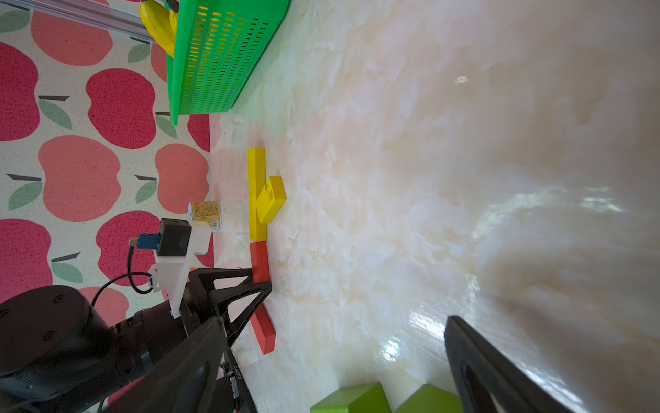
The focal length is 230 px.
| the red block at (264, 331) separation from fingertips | 264 millimeters |
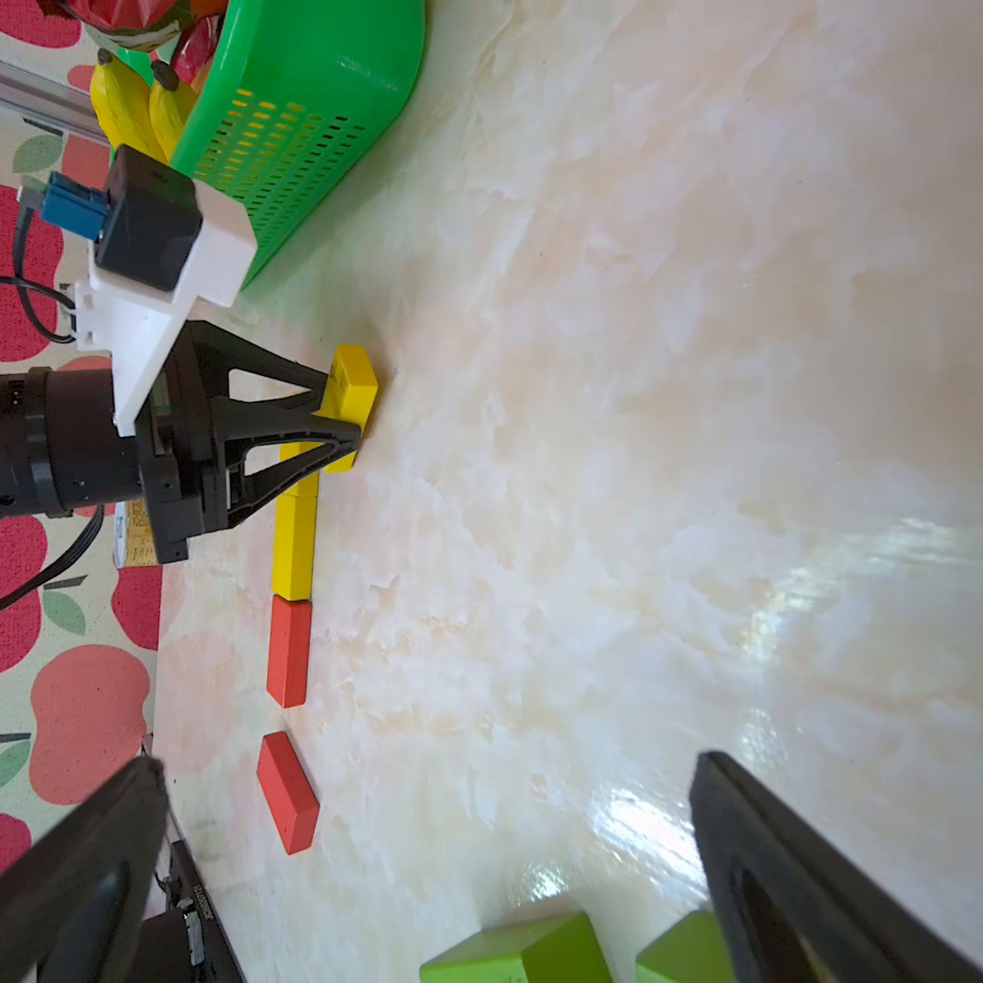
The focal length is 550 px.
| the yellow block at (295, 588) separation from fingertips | 258 millimeters |
